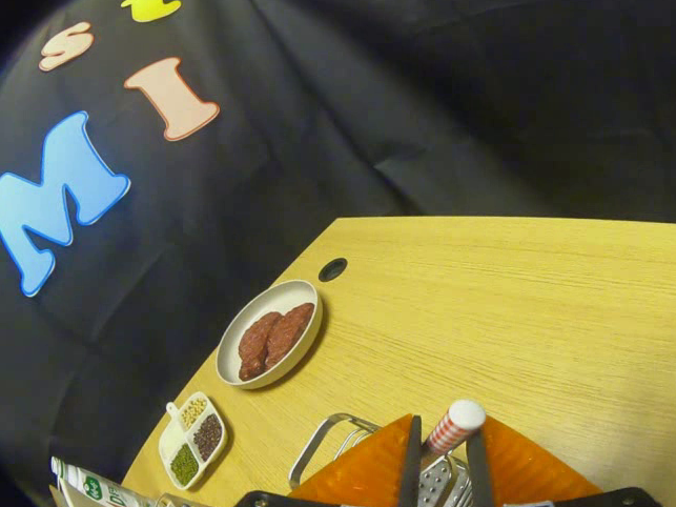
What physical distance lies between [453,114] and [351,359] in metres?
0.67

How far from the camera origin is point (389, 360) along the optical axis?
0.30m

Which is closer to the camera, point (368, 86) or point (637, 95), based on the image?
point (637, 95)

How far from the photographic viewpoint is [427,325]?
1.025 ft

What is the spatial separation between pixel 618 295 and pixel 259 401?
393 millimetres

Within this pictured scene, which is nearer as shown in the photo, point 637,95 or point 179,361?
point 637,95

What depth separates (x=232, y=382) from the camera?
400 millimetres

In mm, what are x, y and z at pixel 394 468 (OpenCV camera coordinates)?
(13, 78, 89)

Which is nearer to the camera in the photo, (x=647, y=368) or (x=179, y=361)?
(x=647, y=368)

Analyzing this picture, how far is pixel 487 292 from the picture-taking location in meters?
0.30

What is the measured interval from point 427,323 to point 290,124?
0.80 meters

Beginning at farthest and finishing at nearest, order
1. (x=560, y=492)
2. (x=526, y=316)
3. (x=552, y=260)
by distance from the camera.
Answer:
(x=552, y=260), (x=526, y=316), (x=560, y=492)

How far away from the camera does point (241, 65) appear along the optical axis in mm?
813

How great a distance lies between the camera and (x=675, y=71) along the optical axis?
251mm

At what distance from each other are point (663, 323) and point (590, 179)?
1.645 feet

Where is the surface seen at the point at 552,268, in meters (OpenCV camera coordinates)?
(0.196, 0.014, 0.274)

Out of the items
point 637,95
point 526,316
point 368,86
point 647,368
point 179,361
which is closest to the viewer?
point 647,368

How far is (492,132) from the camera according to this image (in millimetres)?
656

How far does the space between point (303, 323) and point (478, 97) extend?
2.011 ft

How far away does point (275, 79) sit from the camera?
0.85 metres

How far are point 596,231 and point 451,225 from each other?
0.622ft

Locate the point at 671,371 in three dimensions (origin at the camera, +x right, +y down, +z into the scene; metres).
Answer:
(0.214, 0.089, 0.134)

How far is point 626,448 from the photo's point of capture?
11.9 centimetres
